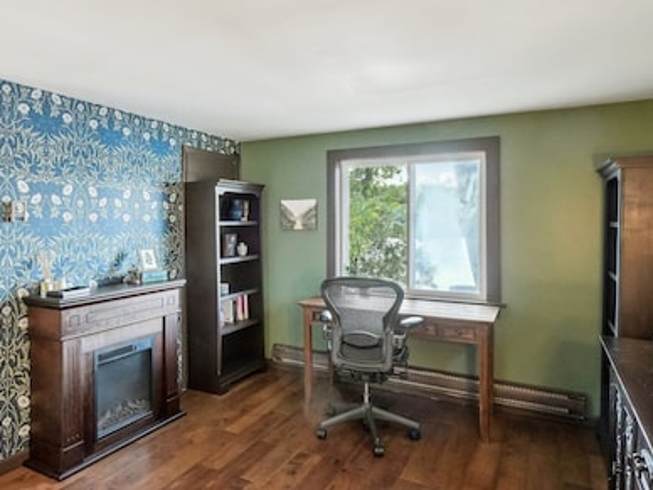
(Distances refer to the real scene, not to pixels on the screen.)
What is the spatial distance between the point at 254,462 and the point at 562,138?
315 cm

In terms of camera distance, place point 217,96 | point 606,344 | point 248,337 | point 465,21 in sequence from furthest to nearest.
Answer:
1. point 248,337
2. point 217,96
3. point 606,344
4. point 465,21

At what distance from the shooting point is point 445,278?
4261mm

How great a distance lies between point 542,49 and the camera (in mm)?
2515

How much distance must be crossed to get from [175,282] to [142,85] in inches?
57.0

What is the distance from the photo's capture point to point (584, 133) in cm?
380

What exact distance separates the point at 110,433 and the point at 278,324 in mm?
2115

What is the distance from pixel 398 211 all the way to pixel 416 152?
532mm

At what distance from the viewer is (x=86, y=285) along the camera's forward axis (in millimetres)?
3066

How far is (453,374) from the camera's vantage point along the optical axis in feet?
13.6

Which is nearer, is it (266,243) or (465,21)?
(465,21)

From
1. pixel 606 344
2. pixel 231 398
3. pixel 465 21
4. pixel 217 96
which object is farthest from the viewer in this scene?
pixel 231 398

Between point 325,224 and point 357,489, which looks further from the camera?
point 325,224

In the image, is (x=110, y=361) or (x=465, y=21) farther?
(x=110, y=361)

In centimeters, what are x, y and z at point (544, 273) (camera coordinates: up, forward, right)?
(-21, 393, 158)

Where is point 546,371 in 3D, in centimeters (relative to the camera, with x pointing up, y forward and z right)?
(-94, 394, 159)

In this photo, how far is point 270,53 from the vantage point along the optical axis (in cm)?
234

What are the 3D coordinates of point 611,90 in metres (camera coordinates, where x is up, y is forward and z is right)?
(0.99, 3.36, 1.76)

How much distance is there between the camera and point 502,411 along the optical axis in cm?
397

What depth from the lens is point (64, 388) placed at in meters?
2.57

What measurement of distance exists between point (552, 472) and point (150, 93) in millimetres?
3352

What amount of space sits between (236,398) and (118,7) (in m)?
3.12

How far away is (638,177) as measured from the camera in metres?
2.92
